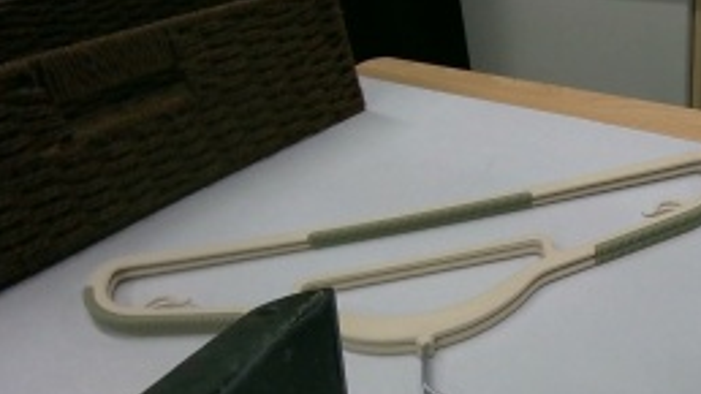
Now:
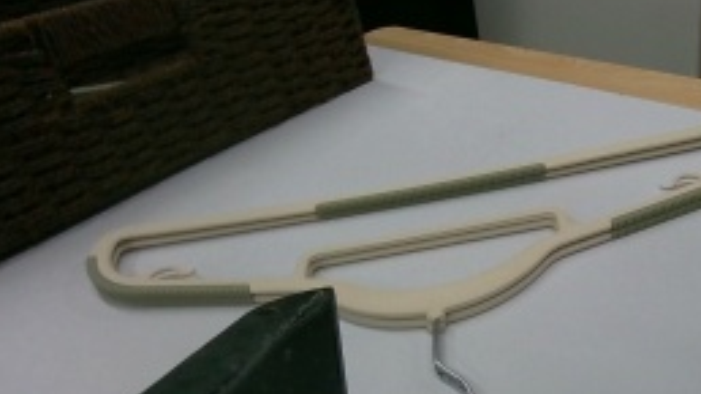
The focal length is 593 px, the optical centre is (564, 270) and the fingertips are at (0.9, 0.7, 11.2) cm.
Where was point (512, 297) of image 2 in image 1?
[500, 322]
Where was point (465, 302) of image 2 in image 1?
[455, 327]
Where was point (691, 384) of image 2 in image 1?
out of view
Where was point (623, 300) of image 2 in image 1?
[607, 323]
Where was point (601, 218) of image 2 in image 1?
[585, 245]
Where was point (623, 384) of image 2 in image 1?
out of view
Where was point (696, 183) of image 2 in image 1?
[676, 210]
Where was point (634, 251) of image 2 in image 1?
[618, 275]
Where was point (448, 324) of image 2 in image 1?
[438, 349]
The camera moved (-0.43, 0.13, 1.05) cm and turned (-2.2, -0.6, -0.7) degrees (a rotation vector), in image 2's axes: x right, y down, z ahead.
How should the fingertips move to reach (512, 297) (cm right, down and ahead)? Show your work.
Match in image 1: (500, 322)
Lens distortion: small
Corrected for the turn = (500, 322) rotated by (2.2, 0.6, 0.7) degrees = (506, 298)
Shift in x = 506 − 512 = -6 px, too small to triangulate
Estimated depth ≈ 30.7 cm
Right of the camera = (x − centre x) × depth ÷ focal length = (512 − 564) × 30.7 ÷ 593 = -2.7 cm
Down from the camera = (y − centre y) × depth ÷ focal length = (297 − 270) × 30.7 ÷ 593 = 1.4 cm
Offset = (right, down, depth) − fingertips = (-2.7, 1.4, 30.7) − (0.9, 0.7, 11.2) = (-3.6, 0.7, 19.5) cm
Would closing now pinch that exact spot? no
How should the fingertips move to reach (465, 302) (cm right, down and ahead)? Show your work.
Match in image 1: (455, 327)
Lens distortion: small
Corrected for the turn = (455, 327) rotated by (2.2, 0.6, 0.7) degrees = (461, 303)
Shift in x = 461 − 465 = -4 px, too small to triangulate
Estimated depth ≈ 29.6 cm
Right of the camera = (x − centre x) × depth ÷ focal length = (465 − 564) × 29.6 ÷ 593 = -4.9 cm
Down from the camera = (y − centre y) × depth ÷ focal length = (302 − 270) × 29.6 ÷ 593 = 1.6 cm
Offset = (right, down, depth) − fingertips = (-4.9, 1.6, 29.6) − (0.9, 0.7, 11.2) = (-5.8, 0.9, 18.4) cm
Would closing now pinch that exact spot? no
